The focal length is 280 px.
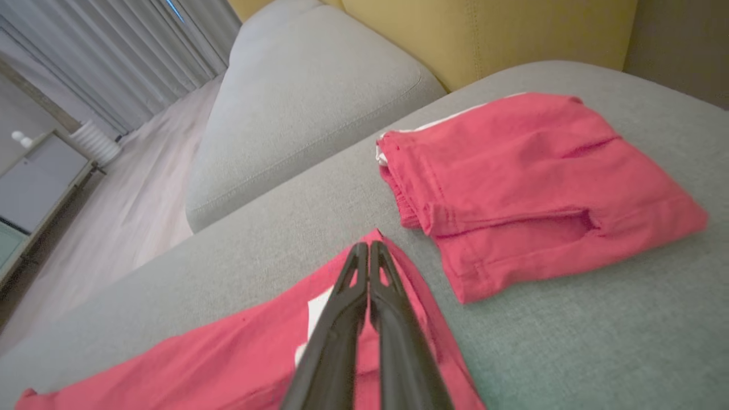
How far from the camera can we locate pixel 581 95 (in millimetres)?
270

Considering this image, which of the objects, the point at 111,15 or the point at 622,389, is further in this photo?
the point at 111,15

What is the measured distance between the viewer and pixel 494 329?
0.159 metres

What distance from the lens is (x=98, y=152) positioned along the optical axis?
249.8cm

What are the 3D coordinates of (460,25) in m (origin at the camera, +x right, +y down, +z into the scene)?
(0.139, -0.295, 0.400)

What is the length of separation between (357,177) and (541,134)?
0.170 meters

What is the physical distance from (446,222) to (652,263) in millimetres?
115

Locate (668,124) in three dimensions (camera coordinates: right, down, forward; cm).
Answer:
(24.0, -8.1, 20.9)

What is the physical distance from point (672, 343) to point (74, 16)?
415.4 centimetres

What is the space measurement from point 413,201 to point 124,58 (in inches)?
153.94

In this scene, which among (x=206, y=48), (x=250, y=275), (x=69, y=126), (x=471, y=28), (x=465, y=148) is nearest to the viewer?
(x=465, y=148)

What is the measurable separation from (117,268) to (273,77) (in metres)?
1.181

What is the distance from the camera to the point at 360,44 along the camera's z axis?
62.7 cm

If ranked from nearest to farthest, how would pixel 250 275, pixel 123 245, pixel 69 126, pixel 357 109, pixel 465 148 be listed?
pixel 465 148, pixel 250 275, pixel 357 109, pixel 123 245, pixel 69 126

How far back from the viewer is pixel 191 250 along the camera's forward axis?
0.349 meters

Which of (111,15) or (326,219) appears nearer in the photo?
(326,219)

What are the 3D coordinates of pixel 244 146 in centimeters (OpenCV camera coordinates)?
(-22.9, -15.5, 52.9)

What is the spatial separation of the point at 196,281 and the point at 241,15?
2.603 meters

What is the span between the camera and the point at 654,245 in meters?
0.141

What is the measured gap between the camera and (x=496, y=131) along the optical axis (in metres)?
0.214

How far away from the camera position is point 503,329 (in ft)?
0.516

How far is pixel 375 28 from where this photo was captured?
0.768m

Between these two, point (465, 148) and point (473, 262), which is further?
point (465, 148)
